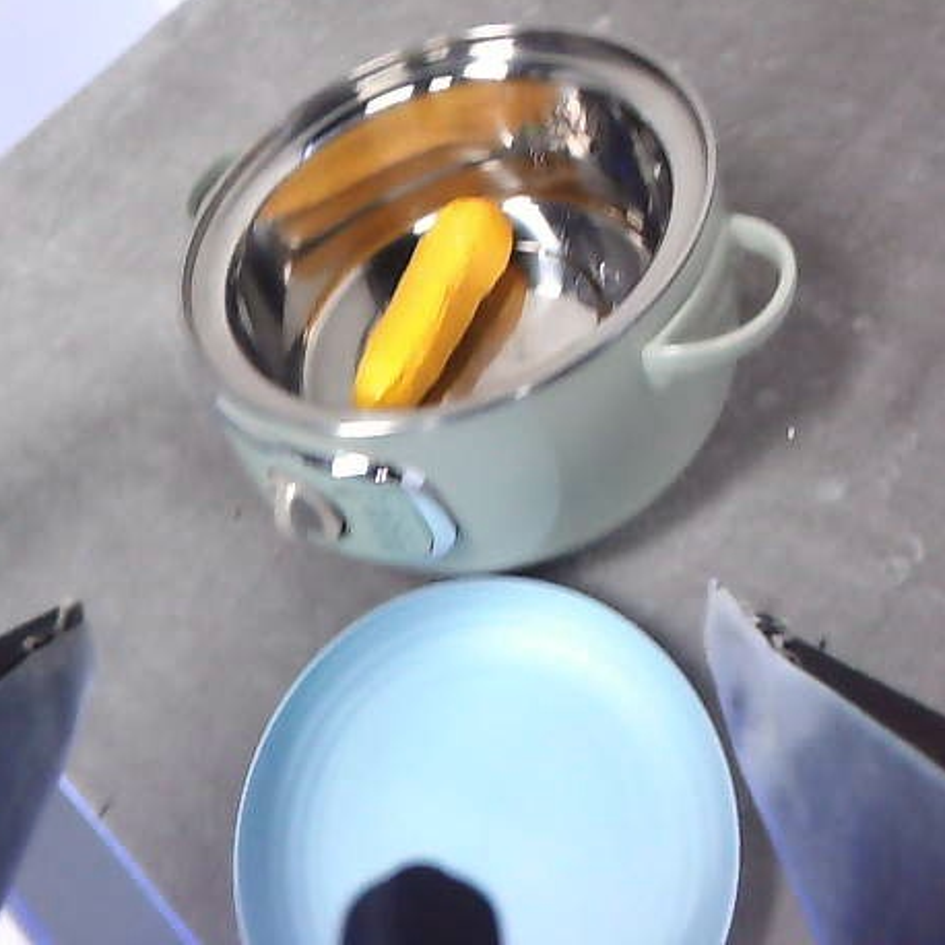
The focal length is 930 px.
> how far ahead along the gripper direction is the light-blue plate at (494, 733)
About 8.4 inches.
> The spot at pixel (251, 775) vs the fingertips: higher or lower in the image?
Lower.
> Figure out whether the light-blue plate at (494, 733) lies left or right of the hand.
Right.
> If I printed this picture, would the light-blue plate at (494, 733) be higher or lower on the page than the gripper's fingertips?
Lower.
